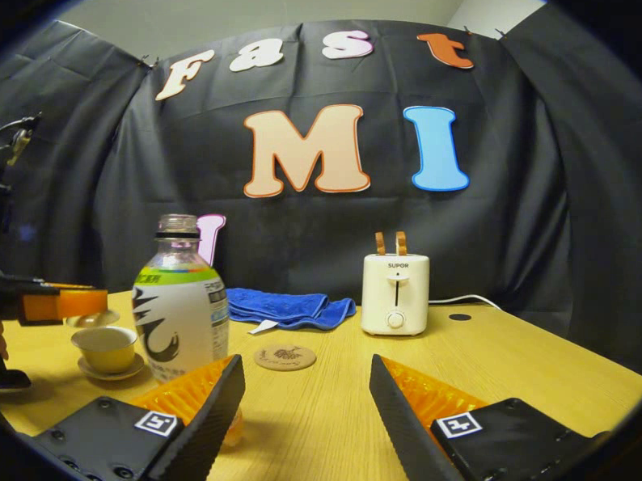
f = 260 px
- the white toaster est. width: 124 millimeters.
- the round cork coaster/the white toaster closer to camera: The round cork coaster.
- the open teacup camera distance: 199 millimeters.
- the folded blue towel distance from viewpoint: 630 millimeters.
